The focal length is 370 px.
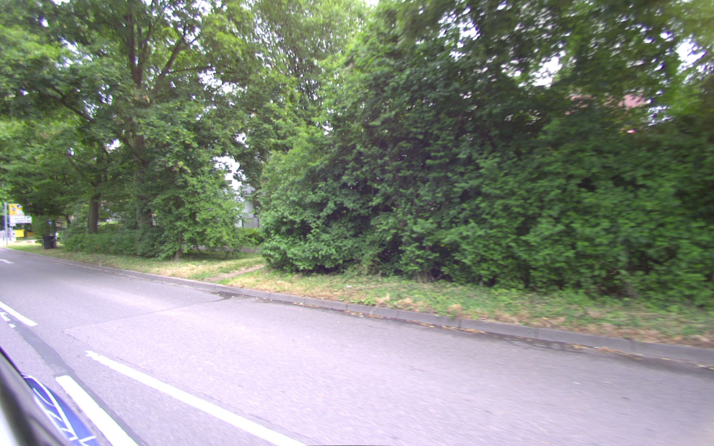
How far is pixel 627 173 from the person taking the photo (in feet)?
17.7

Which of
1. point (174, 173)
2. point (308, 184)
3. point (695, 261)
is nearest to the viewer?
point (695, 261)

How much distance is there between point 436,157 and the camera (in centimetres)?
757

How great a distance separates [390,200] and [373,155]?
114cm

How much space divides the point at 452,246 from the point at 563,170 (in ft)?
7.15

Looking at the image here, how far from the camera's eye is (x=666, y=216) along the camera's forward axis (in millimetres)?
4940

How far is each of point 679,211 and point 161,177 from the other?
13369 mm

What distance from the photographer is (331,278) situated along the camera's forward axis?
8.55 meters

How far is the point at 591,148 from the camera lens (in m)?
5.36

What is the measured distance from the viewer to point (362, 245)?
27.9 ft

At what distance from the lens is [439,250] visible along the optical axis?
7561mm

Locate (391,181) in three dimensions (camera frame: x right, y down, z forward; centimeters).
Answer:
(85, -84, 783)

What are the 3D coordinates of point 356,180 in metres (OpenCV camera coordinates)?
(0.10, -0.88, 7.99)

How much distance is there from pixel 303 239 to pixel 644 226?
658 cm

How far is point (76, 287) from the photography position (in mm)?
10254

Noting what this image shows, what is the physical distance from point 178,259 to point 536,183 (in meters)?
12.1

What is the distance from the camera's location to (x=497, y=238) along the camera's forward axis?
20.7 ft

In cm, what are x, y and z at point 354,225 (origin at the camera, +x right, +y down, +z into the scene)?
(6, 9, 855)

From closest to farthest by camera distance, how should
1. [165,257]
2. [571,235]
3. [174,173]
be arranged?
1. [571,235]
2. [174,173]
3. [165,257]

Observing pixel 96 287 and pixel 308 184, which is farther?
pixel 96 287

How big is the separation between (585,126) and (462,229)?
2.96 m

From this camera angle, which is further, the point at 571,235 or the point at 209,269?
the point at 209,269
